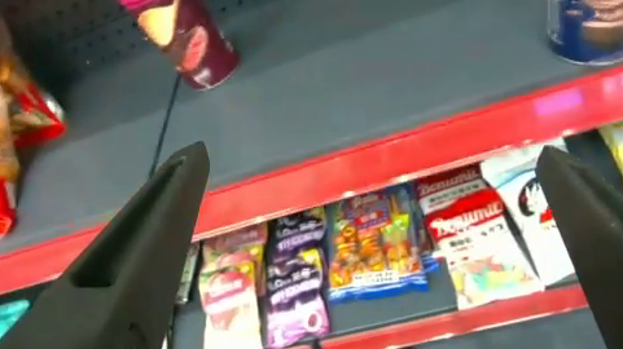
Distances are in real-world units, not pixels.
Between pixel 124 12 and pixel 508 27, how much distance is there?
18.80 inches

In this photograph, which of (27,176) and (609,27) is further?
(27,176)

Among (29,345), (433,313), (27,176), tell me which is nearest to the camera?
(29,345)

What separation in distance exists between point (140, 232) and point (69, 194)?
423mm

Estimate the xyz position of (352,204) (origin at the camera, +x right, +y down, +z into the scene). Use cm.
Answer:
(7.6, 5.6, 76.6)

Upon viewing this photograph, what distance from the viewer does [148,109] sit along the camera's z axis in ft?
1.67

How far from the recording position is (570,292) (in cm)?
58.8

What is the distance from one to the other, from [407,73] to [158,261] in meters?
0.32

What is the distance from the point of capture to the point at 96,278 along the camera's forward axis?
83mm

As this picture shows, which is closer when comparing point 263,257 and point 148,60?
point 148,60

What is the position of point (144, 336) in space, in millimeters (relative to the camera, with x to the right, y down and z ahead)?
(-33, 32, 86)

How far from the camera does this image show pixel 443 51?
0.36 meters

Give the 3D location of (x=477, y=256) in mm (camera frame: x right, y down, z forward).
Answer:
(254, 127, 633)

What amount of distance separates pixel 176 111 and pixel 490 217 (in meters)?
0.47

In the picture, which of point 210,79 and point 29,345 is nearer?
point 29,345

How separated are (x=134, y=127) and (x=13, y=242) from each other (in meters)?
0.16

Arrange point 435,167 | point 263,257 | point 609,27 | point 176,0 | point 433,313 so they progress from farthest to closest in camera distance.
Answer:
1. point 263,257
2. point 433,313
3. point 176,0
4. point 435,167
5. point 609,27

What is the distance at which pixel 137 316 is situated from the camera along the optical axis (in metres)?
0.08

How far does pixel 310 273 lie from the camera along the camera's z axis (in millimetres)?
742

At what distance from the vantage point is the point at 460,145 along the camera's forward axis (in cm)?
32.6

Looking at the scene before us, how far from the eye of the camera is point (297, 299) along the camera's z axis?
72.2cm

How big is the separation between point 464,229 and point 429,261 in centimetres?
7.8

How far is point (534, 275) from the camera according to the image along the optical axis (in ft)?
1.97
